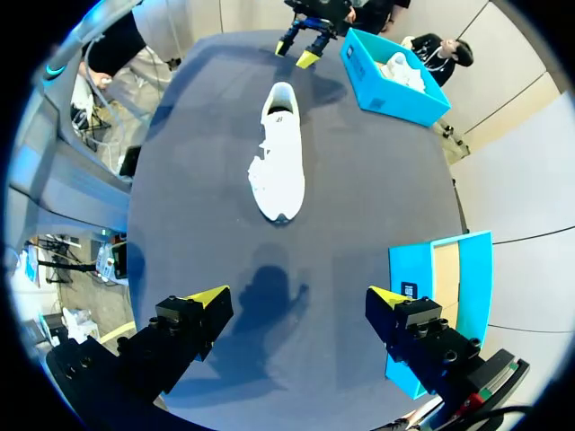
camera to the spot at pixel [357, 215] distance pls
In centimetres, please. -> Roughly 41.3cm
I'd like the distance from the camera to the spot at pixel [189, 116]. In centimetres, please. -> Roughly 40.2cm
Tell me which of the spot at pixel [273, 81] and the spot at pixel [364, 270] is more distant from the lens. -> The spot at pixel [273, 81]
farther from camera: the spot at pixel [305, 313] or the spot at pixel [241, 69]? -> The spot at pixel [241, 69]
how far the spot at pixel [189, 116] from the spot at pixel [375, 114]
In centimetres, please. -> Roughly 55.1cm
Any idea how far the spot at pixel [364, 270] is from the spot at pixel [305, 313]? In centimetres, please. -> Roughly 15.8cm
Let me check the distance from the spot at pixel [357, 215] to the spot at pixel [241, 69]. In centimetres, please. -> Roughly 58.8cm
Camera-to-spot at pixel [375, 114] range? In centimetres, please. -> Roughly 48.3cm
